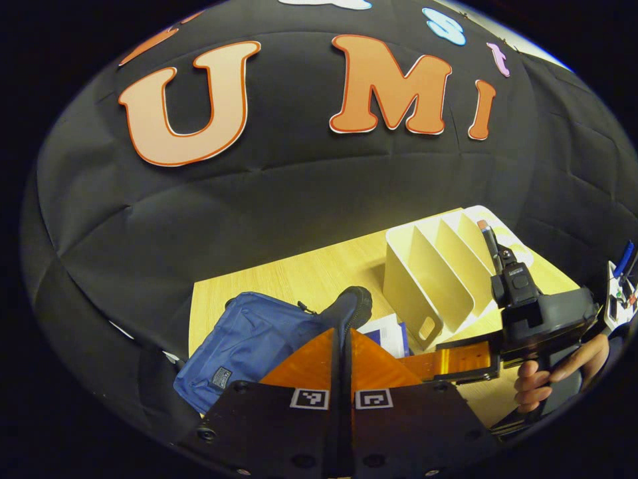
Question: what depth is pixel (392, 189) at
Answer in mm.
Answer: 605 millimeters

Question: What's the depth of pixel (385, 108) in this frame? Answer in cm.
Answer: 39.7 centimeters

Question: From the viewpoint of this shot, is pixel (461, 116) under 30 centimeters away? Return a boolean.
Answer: false

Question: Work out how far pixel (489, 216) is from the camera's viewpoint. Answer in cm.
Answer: 46.3 centimeters

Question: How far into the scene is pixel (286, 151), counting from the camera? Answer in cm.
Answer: 43.6 centimeters

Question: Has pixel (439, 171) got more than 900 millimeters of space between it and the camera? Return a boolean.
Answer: false

